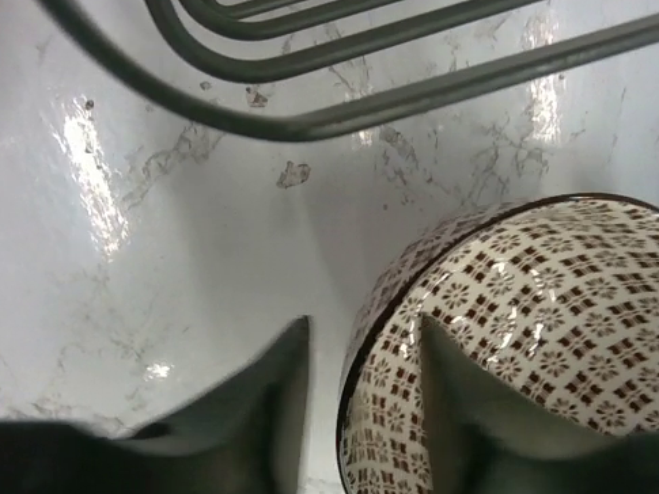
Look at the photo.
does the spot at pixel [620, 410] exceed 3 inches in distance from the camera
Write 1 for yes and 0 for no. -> 1
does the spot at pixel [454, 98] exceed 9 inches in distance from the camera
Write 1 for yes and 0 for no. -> 0
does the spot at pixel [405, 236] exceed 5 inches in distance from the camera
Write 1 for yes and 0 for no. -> 1
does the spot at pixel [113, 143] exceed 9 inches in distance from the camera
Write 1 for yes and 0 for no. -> 0
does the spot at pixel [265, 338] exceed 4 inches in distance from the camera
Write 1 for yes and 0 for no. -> 1
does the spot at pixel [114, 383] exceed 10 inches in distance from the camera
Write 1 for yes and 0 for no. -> 0
